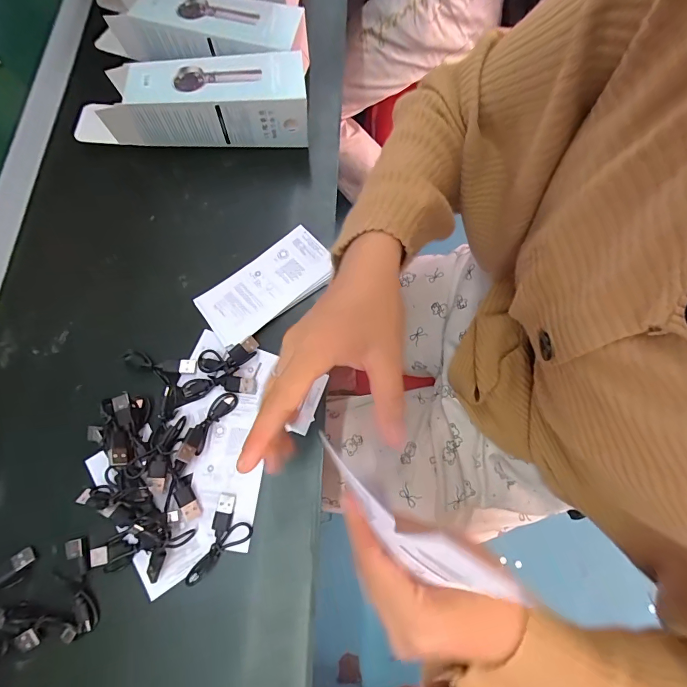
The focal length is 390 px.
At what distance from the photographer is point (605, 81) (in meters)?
0.220

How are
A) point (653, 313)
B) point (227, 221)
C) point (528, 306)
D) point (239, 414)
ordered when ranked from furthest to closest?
point (227, 221)
point (239, 414)
point (528, 306)
point (653, 313)

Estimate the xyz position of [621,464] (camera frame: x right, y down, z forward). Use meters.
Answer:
(0.173, 0.076, 0.240)

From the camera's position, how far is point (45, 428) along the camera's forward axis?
32.5 centimetres

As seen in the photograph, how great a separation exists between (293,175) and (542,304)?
0.892 feet

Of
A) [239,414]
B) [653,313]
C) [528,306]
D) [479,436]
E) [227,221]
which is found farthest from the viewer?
[479,436]

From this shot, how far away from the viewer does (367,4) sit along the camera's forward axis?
2.441 feet

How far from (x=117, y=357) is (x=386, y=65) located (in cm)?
76.7

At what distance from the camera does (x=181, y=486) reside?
0.981ft

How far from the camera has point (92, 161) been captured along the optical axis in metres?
0.385

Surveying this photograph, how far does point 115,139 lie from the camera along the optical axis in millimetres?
382

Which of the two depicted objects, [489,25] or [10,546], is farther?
[489,25]

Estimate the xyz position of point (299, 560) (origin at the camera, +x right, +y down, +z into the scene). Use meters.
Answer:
(-0.033, 0.164, 0.291)

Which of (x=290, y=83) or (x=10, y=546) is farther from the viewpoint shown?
(x=290, y=83)

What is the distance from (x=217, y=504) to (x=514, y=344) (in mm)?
318

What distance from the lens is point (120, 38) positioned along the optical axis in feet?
1.300

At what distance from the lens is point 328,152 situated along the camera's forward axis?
40.9cm

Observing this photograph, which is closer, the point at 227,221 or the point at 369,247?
the point at 369,247

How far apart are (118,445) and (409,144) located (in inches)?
12.92

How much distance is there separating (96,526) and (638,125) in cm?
43.7

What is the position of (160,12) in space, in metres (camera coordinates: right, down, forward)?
(-0.178, -0.322, 0.375)

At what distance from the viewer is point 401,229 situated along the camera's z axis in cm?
26.1

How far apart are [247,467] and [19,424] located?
253 millimetres
